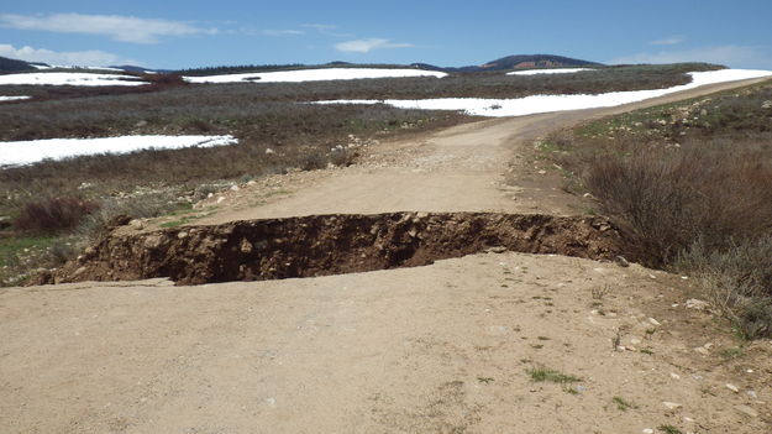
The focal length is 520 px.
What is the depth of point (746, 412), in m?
3.529
